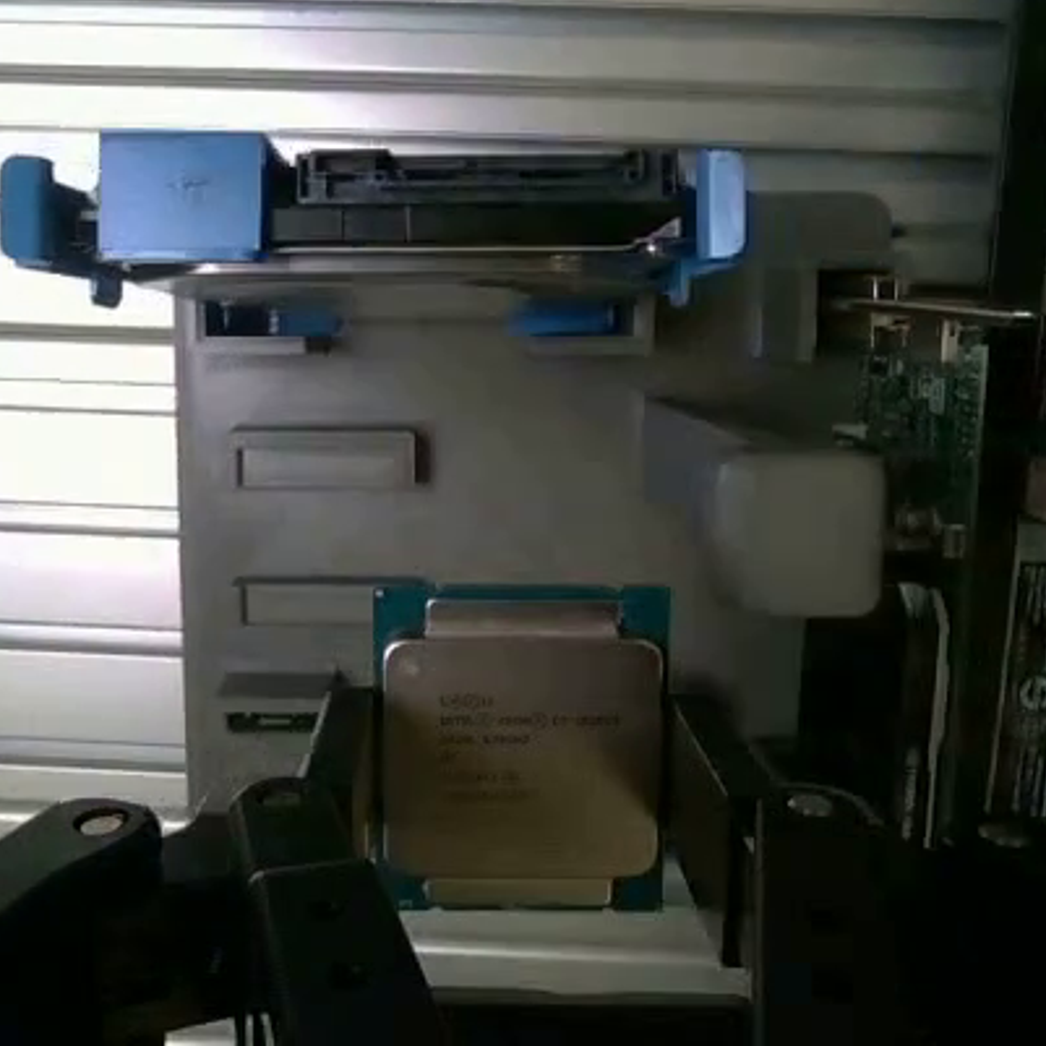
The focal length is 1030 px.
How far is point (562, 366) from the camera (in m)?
0.312
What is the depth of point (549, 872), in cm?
13.9
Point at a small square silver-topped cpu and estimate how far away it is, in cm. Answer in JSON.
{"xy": [520, 734], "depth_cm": 13.9}
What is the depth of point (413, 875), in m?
0.141
